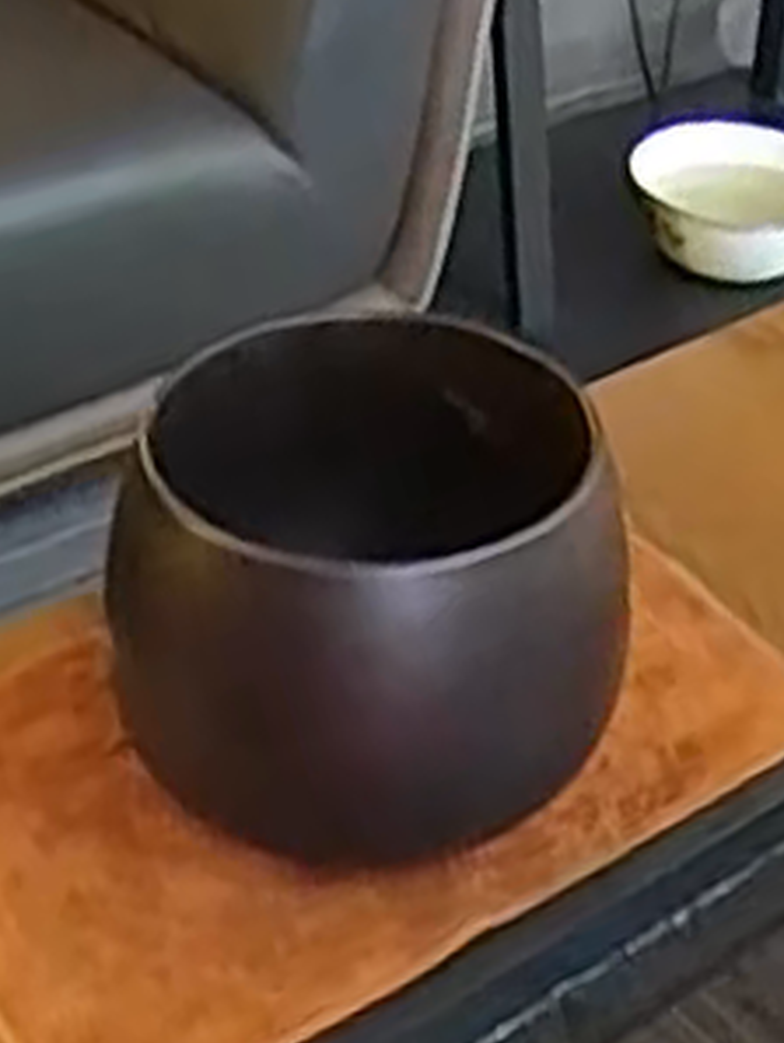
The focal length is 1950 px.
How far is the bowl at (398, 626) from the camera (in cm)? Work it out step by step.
Opposite edges: (364, 314), (364, 870)
Real size ≈ 16.1 cm
Apparent size = 870 - 314 = 556 px
Distance = focal length × real size / apparent size = 1950 × 16.1 / 556 = 56.5 cm
